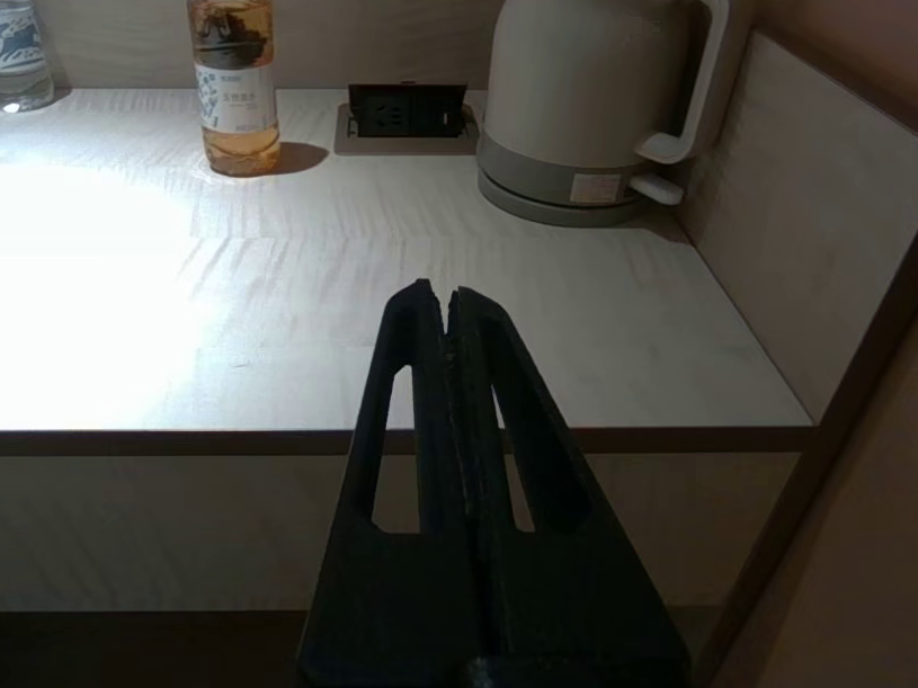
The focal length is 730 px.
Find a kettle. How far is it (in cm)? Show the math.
Pixel: (577, 149)
Edges: (492, 53), (725, 108)
Span in pixels = sqrt((725 - 492)**2 + (108 - 53)**2) = 239 px
True span ~ 16.9 cm
Depth = focal length * true span / span in pixels = 730 * 16.9 / 239 = 51.6 cm
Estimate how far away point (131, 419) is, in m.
0.386
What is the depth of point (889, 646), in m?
0.380
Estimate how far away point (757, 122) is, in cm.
44.3
